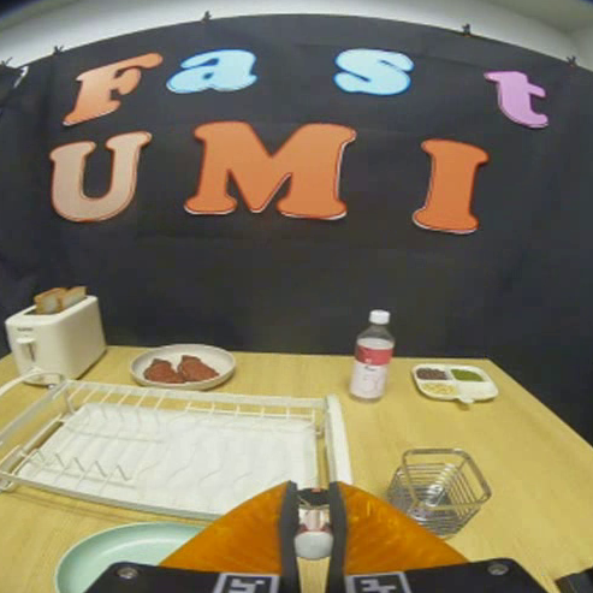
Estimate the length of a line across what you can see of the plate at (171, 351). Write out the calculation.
Physical size ~ 20.0 cm
Opposite edges: (131, 366), (235, 366)
Apparent size = 235 - 131 = 104 px
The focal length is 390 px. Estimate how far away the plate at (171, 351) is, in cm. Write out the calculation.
Distance = focal length * physical size / apparent size = 390 * 20.0 / 104 = 75.0 cm
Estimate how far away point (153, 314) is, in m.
0.881
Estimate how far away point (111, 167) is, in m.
0.727
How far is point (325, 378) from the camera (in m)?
0.741
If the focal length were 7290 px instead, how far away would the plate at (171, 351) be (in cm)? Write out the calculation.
Distance = focal length * physical size / apparent size = 7290 * 20.0 / 104 = 1401.9 cm
